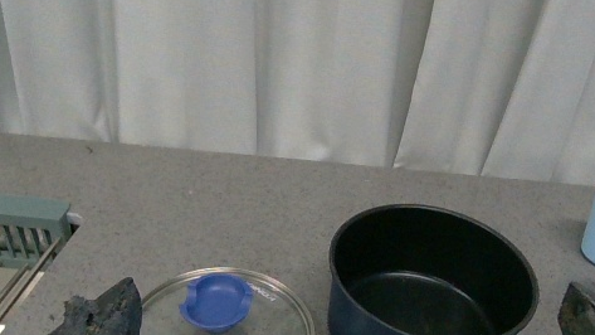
<question>For the pot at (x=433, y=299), what's the left/right correction for the gripper? Answer in inches.</question>
<answer>4.8 right</answer>
<question>Along the approach vector, what's the offset from the TCP to the pot? Answer in inches. Number only.</question>
<answer>11.8</answer>
<question>In the gripper frame, what's the up/down move from the current aim to the pot? Answer in inches.</question>
<answer>10.1 down</answer>
